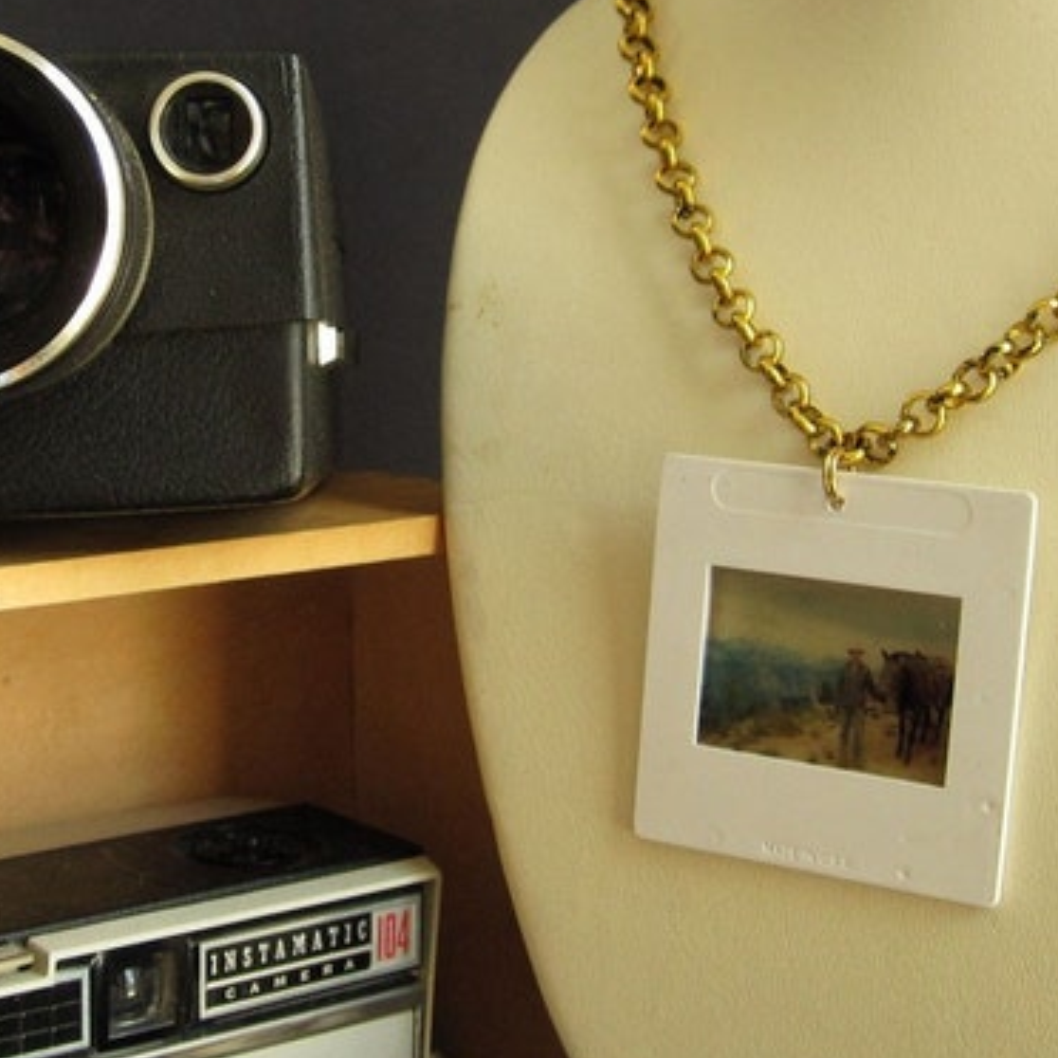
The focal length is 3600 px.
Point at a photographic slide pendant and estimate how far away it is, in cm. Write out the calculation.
Pixel: (834, 672)
Edges: (772, 467), (902, 888)
Apparent span = √((902 - 772)² + (888 - 467)²) = 441 px
Real span ≈ 5.5 cm
Depth = focal length × real span / apparent span = 3600 × 5.5 / 441 = 44.9 cm
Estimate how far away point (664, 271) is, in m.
0.47
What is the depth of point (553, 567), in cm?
46.8
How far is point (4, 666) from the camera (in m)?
0.53
